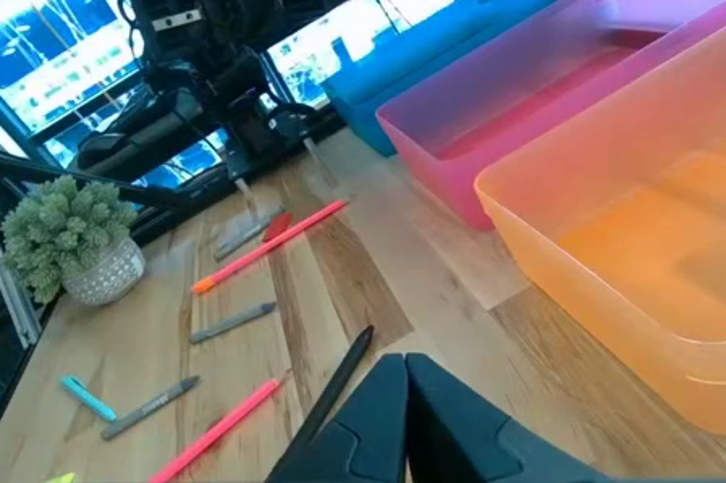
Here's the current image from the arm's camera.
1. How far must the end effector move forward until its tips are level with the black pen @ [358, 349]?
217 mm
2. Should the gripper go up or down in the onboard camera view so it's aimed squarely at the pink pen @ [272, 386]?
down
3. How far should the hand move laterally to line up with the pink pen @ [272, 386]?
72 mm left
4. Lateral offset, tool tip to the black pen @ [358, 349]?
13 mm left
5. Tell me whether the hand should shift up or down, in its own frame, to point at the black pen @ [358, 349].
down
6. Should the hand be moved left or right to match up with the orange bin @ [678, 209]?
right
